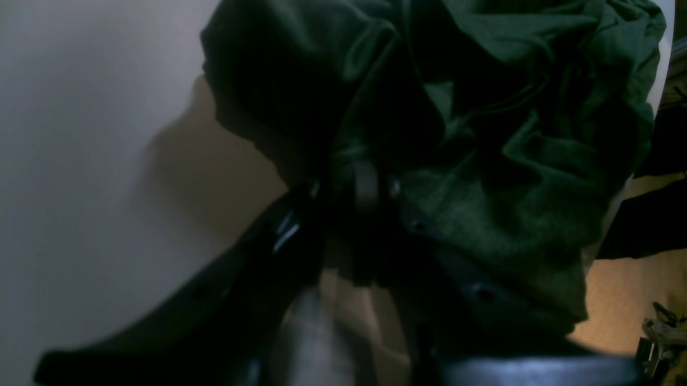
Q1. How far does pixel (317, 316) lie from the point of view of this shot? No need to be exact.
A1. approx. 135 mm

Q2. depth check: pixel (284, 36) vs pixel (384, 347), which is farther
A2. pixel (384, 347)

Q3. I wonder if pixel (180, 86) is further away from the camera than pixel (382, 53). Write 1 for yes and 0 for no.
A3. 1

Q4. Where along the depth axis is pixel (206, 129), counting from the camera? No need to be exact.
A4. approx. 133 mm

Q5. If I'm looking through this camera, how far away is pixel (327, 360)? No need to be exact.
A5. approx. 133 mm

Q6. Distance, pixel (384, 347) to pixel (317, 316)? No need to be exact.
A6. approx. 38 mm

